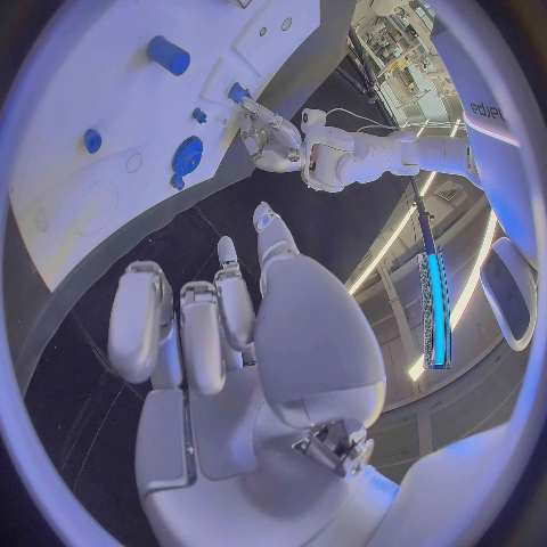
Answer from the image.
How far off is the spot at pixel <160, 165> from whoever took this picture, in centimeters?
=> 17.7 cm or so.
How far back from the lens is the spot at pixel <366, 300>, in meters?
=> The depth is 2.486 m.
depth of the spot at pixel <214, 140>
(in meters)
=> The depth is 0.262 m.
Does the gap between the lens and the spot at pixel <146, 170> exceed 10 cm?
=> Yes
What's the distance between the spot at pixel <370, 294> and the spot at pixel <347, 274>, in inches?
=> The distance is about 67.3 in.
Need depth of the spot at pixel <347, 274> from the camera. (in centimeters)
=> The camera is 116.0 cm from the spot at pixel <347, 274>.
